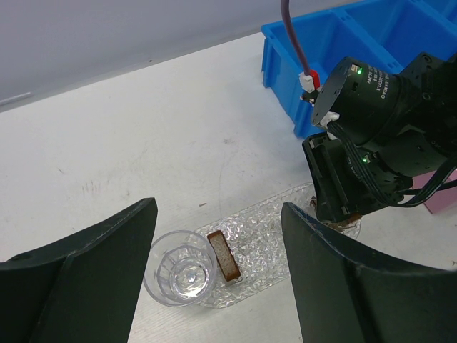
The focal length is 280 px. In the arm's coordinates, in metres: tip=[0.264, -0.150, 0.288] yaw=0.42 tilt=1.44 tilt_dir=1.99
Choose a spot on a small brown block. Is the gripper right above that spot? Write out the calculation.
Small brown block: pixel (226, 261)
Where the gripper would land: (224, 280)
Offset right in the picture ~ 0.002 m
Offset up in the picture ~ 0.021 m
Picture right, in the arm's axes = (cos(yaw), sin(yaw)) = (cos(0.42), sin(0.42)) = (0.913, 0.408)
Picture up, in the arm's axes = (-sin(yaw), cos(yaw)) = (-0.408, 0.913)
Move = offset right * picture right + offset up * picture up = 0.002 * (0.913, 0.408) + 0.021 * (-0.408, 0.913) = (-0.007, 0.020) m
New position = tip + move = (0.264, -0.150) + (-0.007, 0.020) = (0.257, -0.130) m
Distance to move = sqrt((-0.007)**2 + 0.020**2) = 0.021 m
Lined up (within 0.02 m)? 0.021 >= 0.02, so no
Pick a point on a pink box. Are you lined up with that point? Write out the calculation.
Pink box: pixel (445, 198)
Where the gripper would land: (224, 280)
Offset right in the picture ~ 0.323 m
Offset up in the picture ~ 0.125 m
Picture right, in the arm's axes = (cos(yaw), sin(yaw)) = (cos(0.42), sin(0.42)) = (0.913, 0.408)
Picture up, in the arm's axes = (-sin(yaw), cos(yaw)) = (-0.408, 0.913)
Move = offset right * picture right + offset up * picture up = 0.323 * (0.913, 0.408) + 0.125 * (-0.408, 0.913) = (0.244, 0.246) m
New position = tip + move = (0.264, -0.150) + (0.244, 0.246) = (0.508, 0.096) m
Distance to move = sqrt(0.244**2 + 0.246**2) = 0.346 m
Lined up (within 0.02 m)? 0.346 >= 0.02, so no
